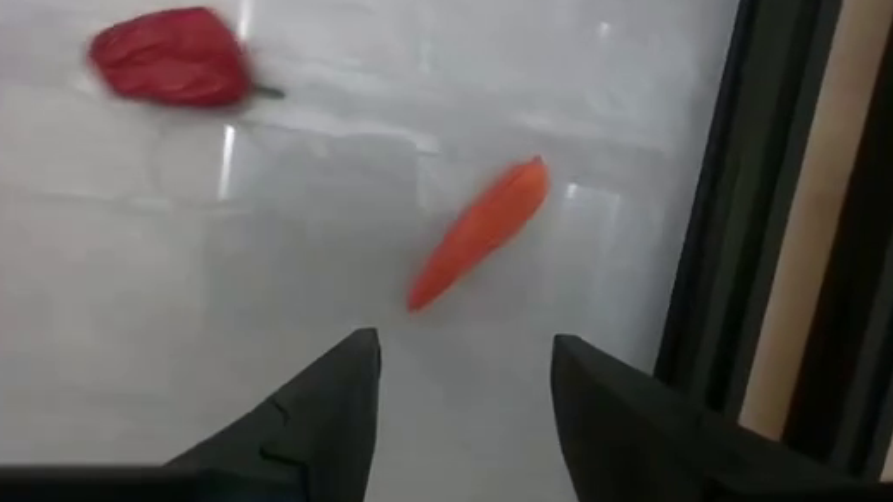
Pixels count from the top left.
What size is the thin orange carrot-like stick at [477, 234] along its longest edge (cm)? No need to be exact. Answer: 6 cm
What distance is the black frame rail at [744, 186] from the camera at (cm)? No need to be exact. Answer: 17 cm
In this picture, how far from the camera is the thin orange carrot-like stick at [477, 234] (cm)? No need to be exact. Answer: 16 cm
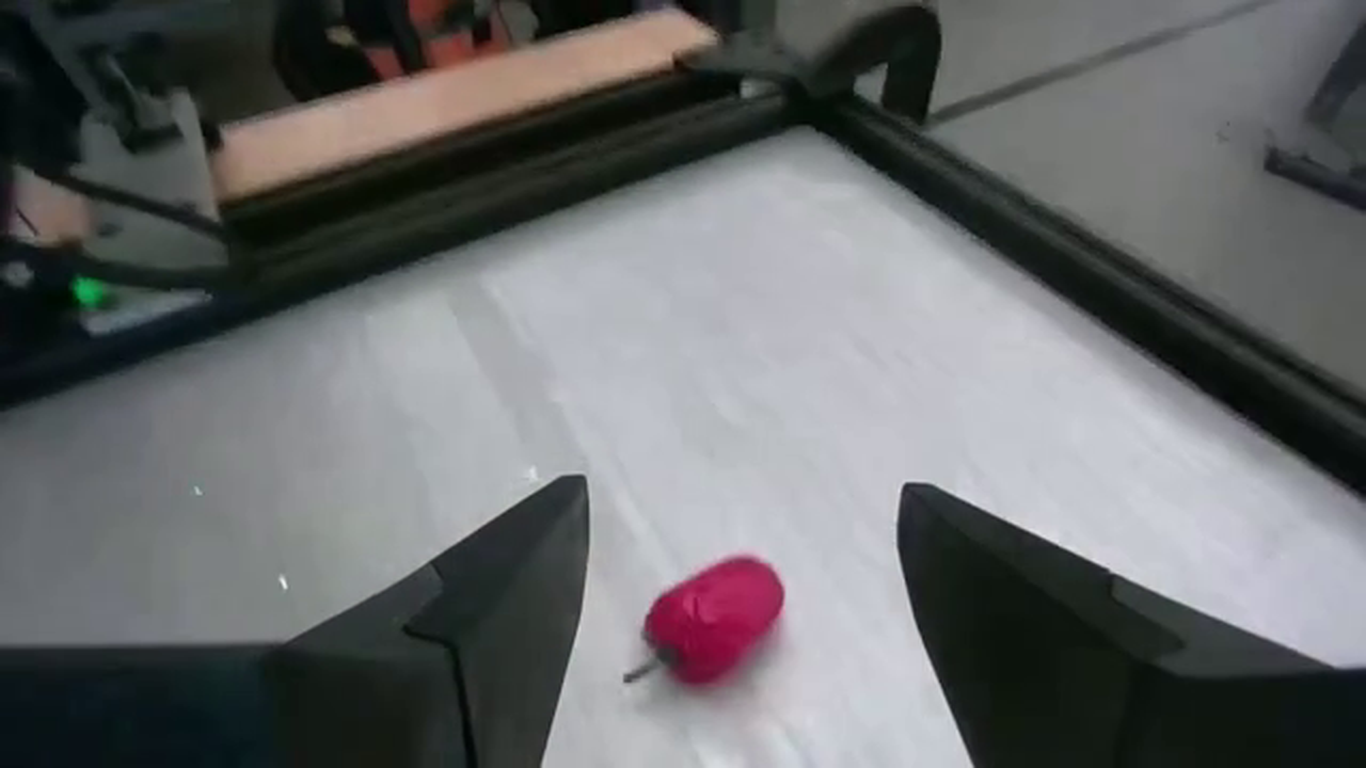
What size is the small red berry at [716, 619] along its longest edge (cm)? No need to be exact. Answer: 5 cm
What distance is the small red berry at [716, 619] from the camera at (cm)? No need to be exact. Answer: 17 cm
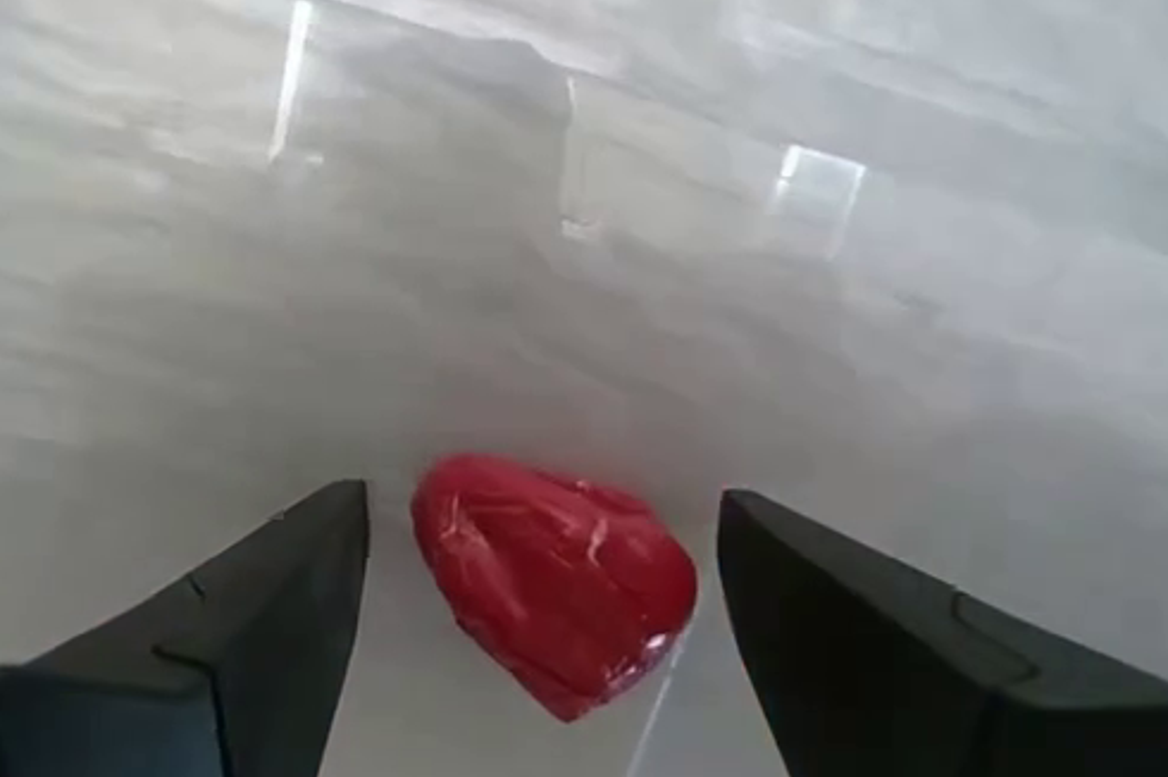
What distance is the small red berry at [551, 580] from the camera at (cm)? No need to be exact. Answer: 10 cm
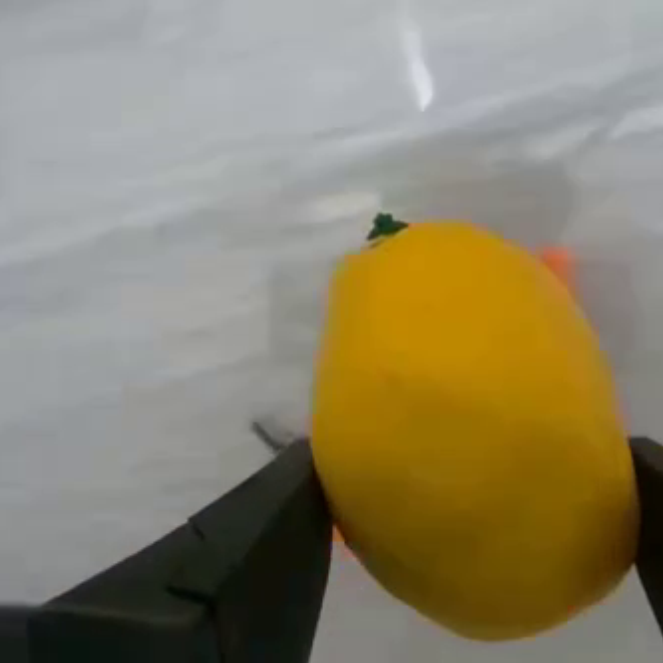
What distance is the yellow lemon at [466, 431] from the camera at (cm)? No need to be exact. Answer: 8 cm
